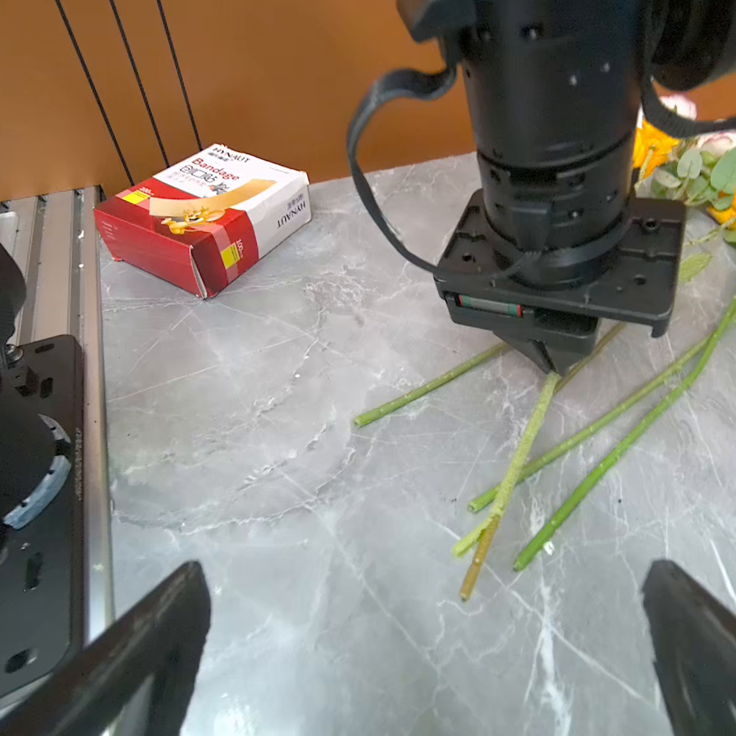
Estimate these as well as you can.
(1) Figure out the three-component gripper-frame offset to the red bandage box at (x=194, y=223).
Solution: left: 17.1 centimeters; up: 0.5 centimeters; forward: 27.4 centimeters
